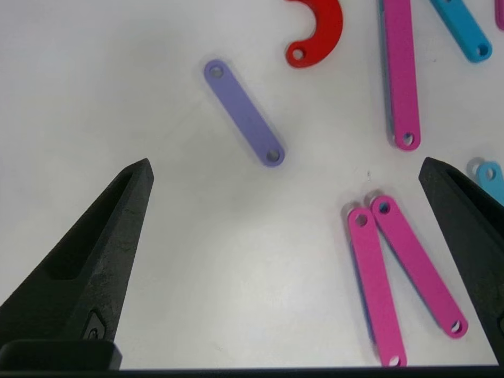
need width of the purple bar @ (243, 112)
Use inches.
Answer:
Approx. 0.7 in.
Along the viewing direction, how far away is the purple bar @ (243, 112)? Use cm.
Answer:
Approx. 24.5 cm.
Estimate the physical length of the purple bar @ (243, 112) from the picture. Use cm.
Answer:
Approx. 8.8 cm.
